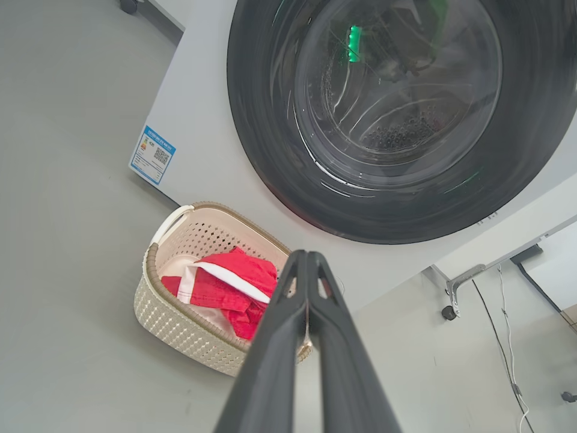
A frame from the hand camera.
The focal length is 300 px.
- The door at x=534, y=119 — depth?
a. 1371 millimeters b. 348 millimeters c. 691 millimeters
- b
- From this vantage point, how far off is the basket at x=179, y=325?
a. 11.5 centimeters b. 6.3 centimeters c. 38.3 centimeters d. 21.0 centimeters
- c
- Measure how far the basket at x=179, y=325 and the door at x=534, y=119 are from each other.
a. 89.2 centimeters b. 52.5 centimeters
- b
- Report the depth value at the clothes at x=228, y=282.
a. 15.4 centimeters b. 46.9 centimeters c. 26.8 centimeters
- b
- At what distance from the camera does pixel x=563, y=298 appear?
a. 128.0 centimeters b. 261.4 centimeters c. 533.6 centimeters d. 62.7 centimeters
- b
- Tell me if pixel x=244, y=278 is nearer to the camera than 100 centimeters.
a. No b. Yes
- b
